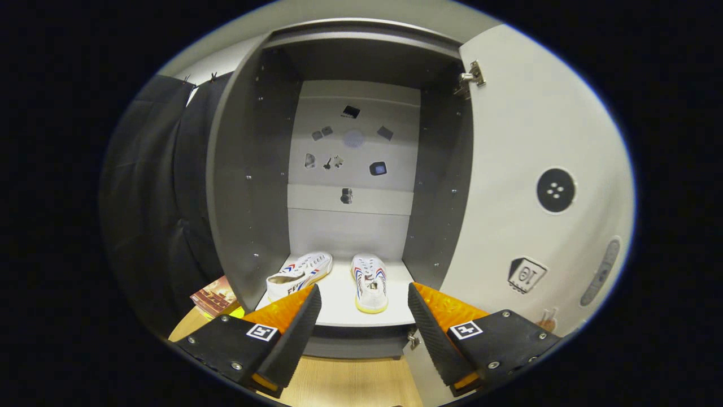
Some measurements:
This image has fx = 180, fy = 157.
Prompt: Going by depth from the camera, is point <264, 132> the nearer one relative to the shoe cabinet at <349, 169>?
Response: yep

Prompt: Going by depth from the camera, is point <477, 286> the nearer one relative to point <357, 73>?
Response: yep

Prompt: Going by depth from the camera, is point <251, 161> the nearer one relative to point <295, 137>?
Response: yep

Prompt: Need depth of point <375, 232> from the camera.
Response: 52.2 cm

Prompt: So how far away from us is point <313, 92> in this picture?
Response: 42.0 cm

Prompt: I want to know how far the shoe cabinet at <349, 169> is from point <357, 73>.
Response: 32.0 cm

